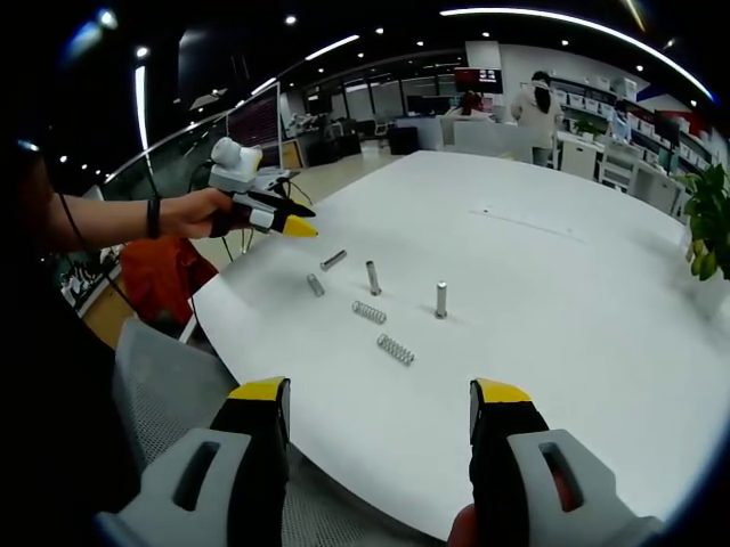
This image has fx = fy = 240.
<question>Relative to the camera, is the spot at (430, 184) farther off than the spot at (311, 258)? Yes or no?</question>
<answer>yes</answer>
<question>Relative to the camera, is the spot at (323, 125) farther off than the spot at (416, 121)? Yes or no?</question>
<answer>yes</answer>
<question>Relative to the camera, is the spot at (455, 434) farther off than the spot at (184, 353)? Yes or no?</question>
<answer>no</answer>
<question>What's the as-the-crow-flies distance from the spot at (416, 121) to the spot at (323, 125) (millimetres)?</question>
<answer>2113</answer>
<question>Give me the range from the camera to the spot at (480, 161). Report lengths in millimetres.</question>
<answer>866</answer>
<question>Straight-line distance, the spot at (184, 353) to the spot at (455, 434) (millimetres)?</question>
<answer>370</answer>
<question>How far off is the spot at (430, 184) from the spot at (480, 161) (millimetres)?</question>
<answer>373</answer>
